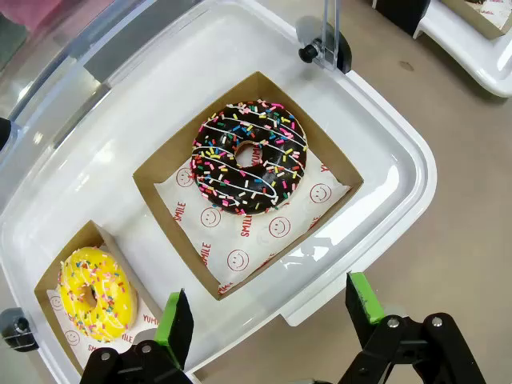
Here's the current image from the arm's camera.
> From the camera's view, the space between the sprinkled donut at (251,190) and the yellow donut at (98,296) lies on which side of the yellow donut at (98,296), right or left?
right
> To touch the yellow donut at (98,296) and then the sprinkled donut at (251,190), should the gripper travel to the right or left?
right
